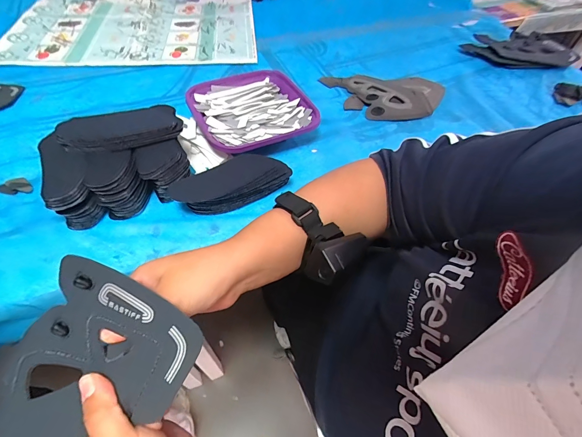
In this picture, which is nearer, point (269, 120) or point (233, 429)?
point (269, 120)

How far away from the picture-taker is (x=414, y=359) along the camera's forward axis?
0.263 m

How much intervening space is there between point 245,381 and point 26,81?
941 mm

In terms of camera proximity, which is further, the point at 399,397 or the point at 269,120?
the point at 269,120

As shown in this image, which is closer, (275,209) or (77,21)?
(275,209)

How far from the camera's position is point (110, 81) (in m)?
0.608

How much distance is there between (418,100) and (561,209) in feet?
1.521

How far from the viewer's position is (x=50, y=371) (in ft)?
0.725

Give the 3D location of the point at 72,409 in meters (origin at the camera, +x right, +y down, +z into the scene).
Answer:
(-0.146, 0.127, 0.207)

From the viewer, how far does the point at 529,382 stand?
0.242ft

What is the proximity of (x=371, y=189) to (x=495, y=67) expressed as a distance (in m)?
0.657

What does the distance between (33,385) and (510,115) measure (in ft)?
2.603

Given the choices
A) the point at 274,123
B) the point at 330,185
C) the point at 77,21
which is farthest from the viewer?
the point at 77,21

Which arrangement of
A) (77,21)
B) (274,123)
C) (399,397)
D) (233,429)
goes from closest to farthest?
(399,397) < (274,123) < (77,21) < (233,429)

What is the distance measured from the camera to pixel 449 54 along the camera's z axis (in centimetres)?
76.2

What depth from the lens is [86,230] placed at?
390 millimetres

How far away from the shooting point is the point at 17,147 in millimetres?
481

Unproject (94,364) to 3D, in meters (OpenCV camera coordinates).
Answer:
(-0.139, 0.104, 0.220)

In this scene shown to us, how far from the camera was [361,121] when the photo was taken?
1.853 ft

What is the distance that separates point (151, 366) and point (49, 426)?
0.073 meters

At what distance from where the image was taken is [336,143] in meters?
0.515

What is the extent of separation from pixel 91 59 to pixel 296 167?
53.3 centimetres

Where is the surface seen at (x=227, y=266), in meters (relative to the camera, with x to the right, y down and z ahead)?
(-0.052, 0.039, 0.254)
